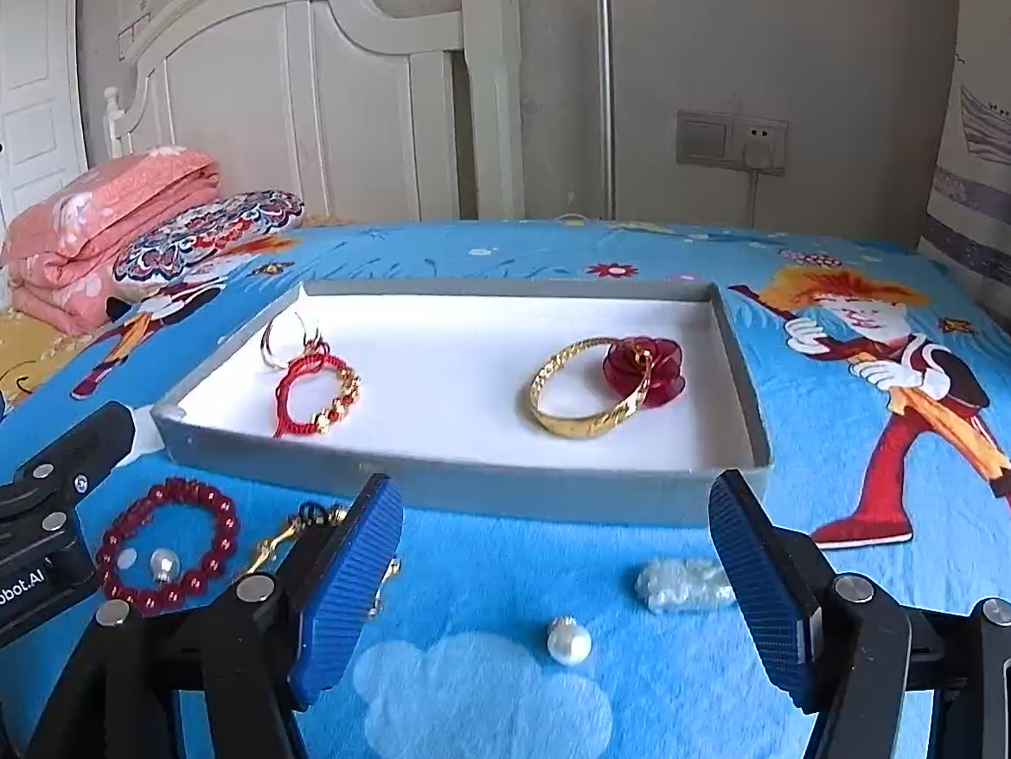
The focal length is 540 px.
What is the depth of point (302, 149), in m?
0.999
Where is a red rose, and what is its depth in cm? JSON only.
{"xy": [623, 368], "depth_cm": 26.6}
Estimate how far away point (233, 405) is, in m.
0.276
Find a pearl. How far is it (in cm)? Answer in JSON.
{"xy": [570, 641], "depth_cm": 15.0}
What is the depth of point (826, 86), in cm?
67.4
